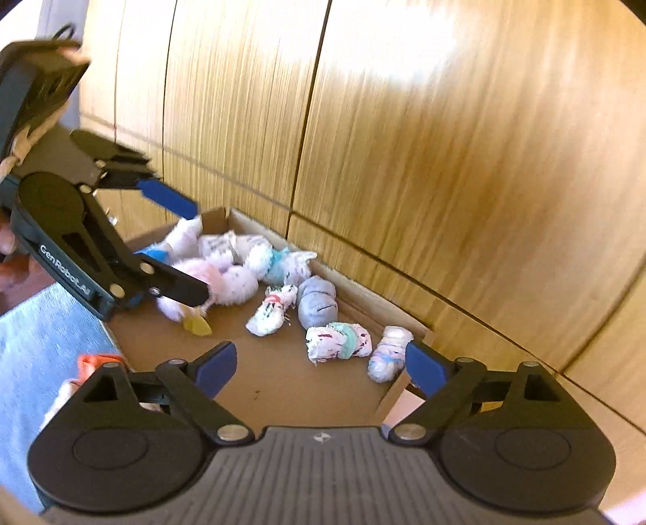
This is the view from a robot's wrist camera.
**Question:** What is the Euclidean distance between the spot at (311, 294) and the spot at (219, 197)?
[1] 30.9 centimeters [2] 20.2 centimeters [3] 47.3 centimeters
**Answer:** 2

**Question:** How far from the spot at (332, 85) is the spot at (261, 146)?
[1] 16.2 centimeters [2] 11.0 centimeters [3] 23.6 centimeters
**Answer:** 2

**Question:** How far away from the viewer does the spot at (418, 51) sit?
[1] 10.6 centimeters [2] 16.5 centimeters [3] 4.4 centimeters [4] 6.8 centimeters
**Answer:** 2

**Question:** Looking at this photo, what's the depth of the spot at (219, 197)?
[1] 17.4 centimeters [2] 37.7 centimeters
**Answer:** 2

